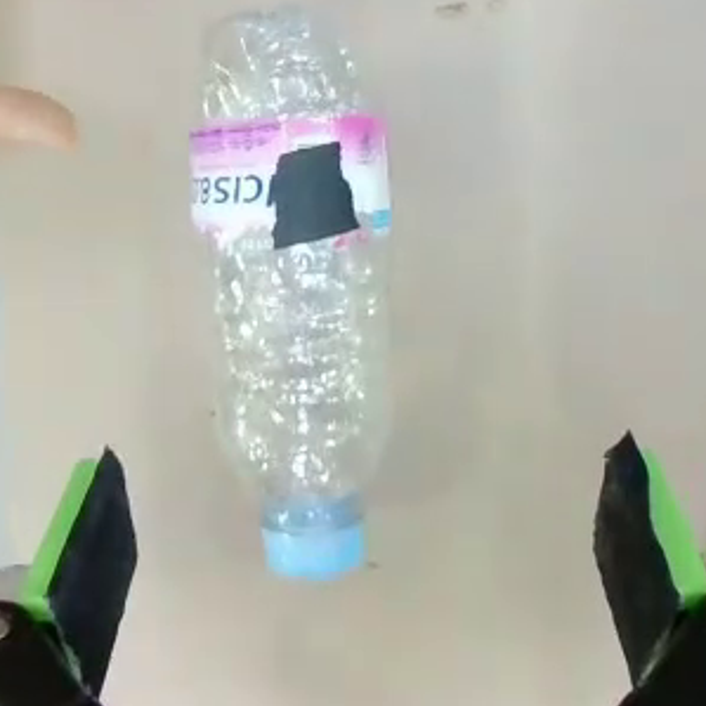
If the photo were flipped upside down, which of the bottle at [289, 147] or the blue cap at [310, 553] would end up nearer the top edge? Answer: the blue cap
Discarding the one that sits higher in the picture, which of the blue cap at [310, 553] or the bottle at [289, 147] is kept? Answer: the blue cap
